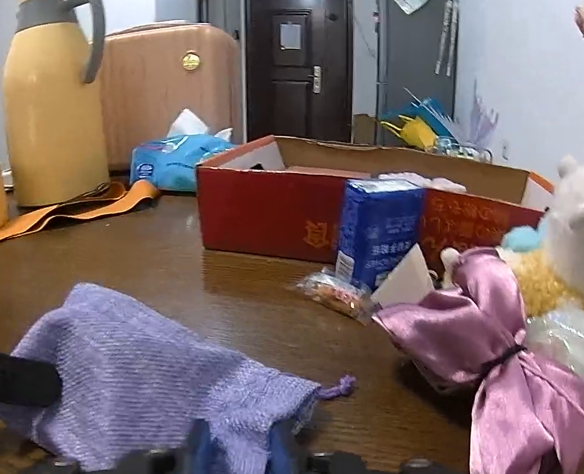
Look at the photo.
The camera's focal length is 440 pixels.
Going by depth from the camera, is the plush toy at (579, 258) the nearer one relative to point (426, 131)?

yep

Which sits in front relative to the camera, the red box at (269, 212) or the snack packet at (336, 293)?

the snack packet

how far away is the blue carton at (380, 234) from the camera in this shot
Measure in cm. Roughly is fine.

about 28 centimetres

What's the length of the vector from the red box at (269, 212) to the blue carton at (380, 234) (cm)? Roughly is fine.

about 10 centimetres

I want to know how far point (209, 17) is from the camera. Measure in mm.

about 3729 millimetres

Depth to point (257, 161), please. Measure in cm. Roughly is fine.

about 47 centimetres

